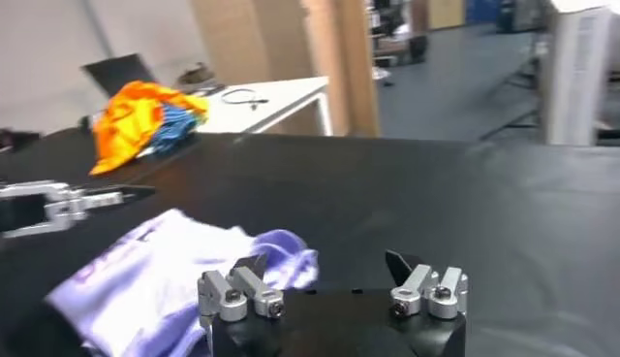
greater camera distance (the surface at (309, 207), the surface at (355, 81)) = surface at (355, 81)
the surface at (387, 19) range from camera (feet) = 19.2
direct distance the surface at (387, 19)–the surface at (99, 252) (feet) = 21.1
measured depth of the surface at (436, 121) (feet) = 9.1
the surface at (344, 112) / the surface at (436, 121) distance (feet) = 2.9
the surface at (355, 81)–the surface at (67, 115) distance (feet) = 8.8
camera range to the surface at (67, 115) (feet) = 9.7
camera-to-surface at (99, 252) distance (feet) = 1.6
